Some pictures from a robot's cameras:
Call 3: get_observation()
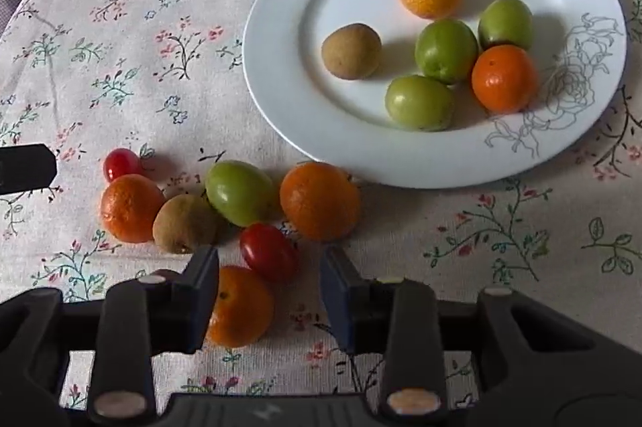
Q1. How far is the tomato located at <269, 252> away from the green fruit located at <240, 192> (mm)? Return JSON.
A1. {"answer_mm": 30}

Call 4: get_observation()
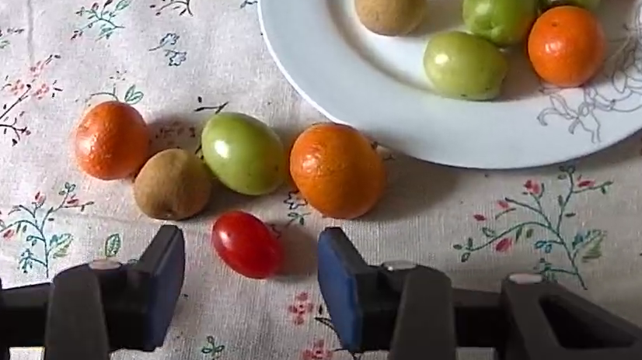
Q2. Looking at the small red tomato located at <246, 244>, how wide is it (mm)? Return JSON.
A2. {"answer_mm": 19}

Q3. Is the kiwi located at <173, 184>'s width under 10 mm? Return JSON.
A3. {"answer": false}

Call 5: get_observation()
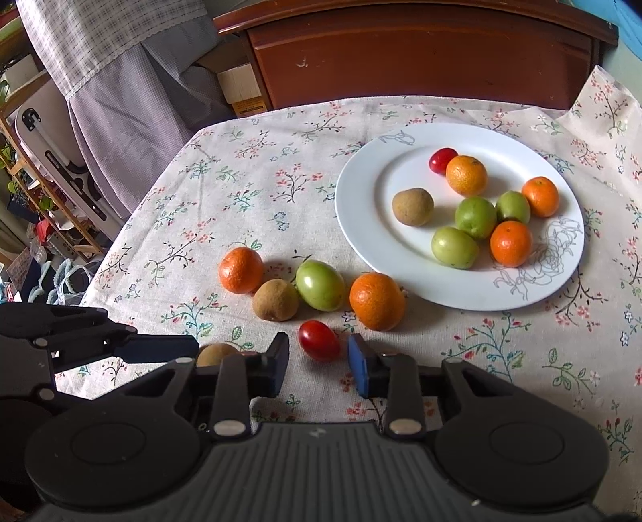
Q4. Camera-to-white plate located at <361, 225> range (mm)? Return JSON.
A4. {"answer_mm": 205}

